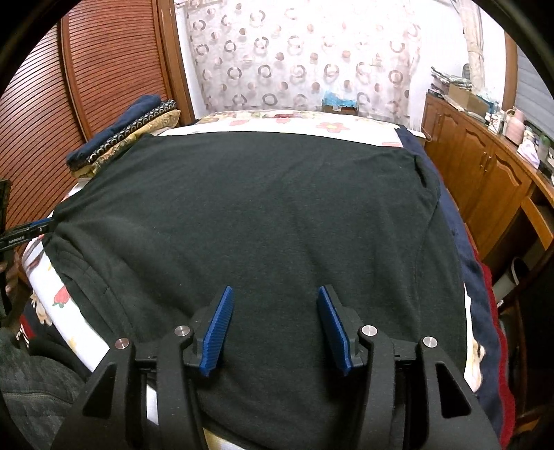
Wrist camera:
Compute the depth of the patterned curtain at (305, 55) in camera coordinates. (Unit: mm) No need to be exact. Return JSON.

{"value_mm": 1403}

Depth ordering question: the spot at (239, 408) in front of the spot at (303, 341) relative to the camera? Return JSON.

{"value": true}

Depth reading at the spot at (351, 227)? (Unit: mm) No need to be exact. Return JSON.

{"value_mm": 156}

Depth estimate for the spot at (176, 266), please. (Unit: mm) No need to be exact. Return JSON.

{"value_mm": 139}

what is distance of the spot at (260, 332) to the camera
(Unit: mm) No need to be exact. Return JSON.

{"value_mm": 113}

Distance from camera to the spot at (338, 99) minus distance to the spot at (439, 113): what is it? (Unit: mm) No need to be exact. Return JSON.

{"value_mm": 426}

